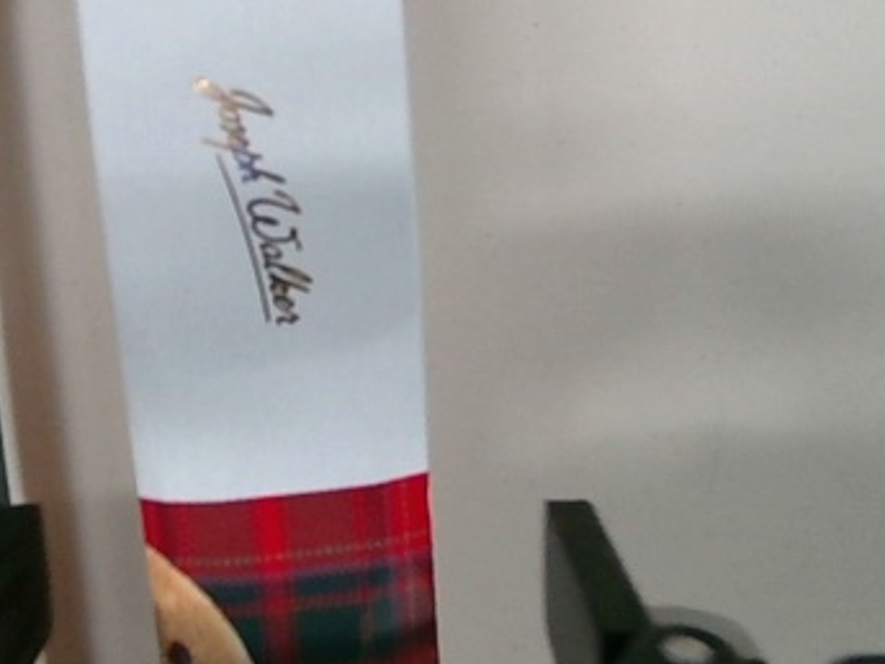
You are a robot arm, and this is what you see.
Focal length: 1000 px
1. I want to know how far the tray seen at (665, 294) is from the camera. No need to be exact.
Estimated at 21 centimetres.
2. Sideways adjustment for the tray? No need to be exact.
Probably 8 centimetres to the right.
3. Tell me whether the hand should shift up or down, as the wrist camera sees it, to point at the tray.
Go up.
